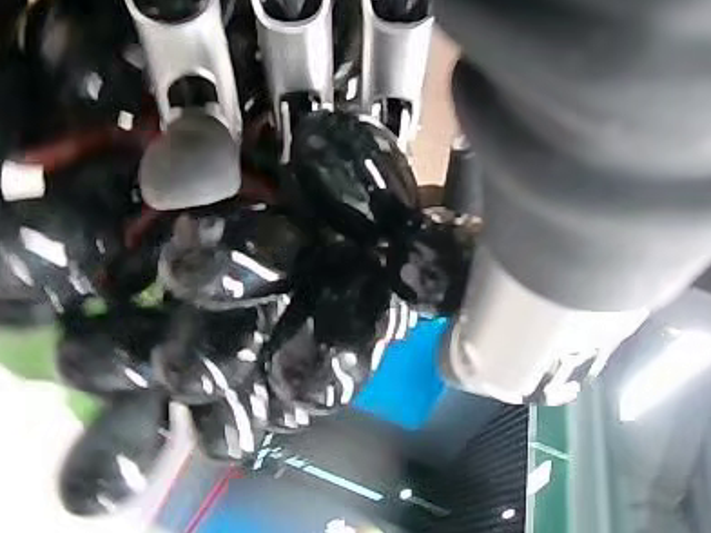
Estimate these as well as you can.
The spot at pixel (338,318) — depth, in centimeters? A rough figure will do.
Approximately 11 cm.

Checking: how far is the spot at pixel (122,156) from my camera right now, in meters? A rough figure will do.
About 0.13 m from the camera.

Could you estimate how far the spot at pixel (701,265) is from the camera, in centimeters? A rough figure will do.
The depth is 7 cm.

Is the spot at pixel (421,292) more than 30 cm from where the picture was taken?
no

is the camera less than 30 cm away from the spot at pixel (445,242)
yes

